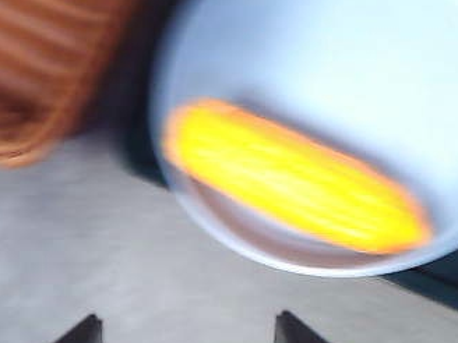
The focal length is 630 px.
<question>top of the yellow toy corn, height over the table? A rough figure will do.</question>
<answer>5 centimetres.</answer>
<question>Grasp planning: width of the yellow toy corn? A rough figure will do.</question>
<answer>4 centimetres.</answer>
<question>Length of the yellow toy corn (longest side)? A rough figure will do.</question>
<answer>14 centimetres.</answer>
